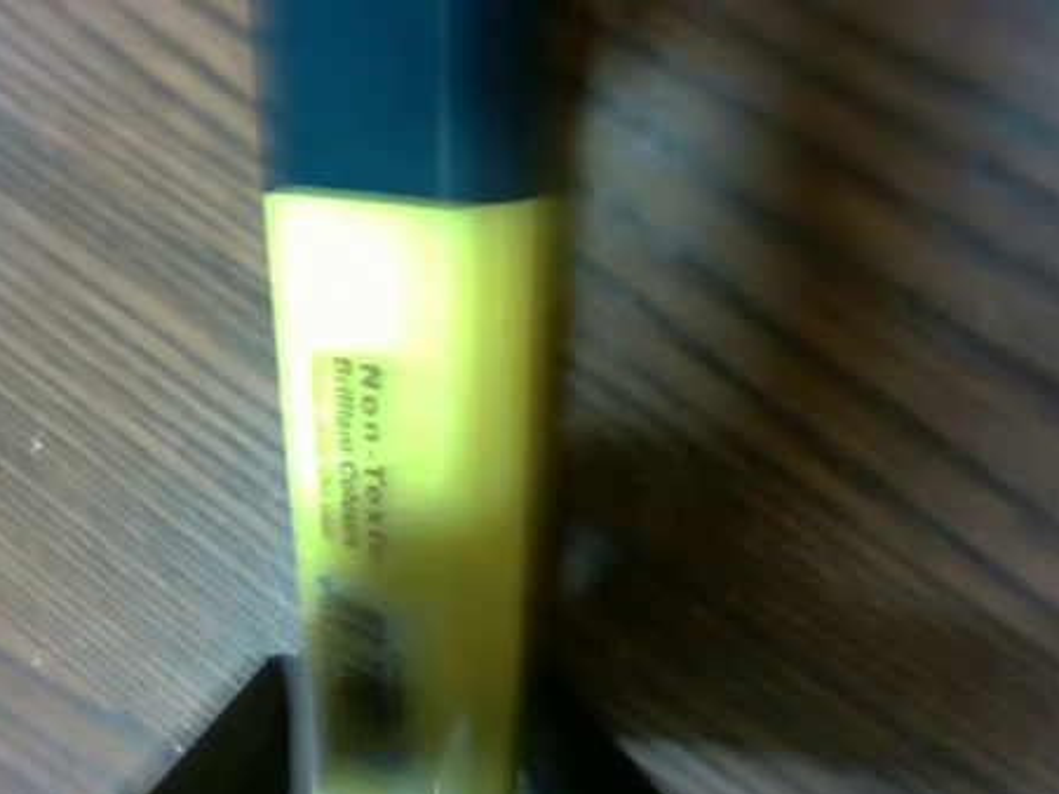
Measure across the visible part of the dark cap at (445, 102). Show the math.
Physical span ~ 2.5 cm
Endpoints: (264, 102), (545, 102)
Span in pixels = 545 - 264 = 281 px
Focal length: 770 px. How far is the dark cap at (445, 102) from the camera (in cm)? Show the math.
Distance = focal length * physical span / span in pixels = 770 * 2.5 / 281 = 6.9 cm
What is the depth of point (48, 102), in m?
0.090
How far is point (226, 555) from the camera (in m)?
0.110
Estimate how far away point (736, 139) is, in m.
0.064
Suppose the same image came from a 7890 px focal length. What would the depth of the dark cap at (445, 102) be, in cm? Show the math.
Distance = focal length * physical span / span in pixels = 7890 * 2.5 / 281 = 70.2 cm
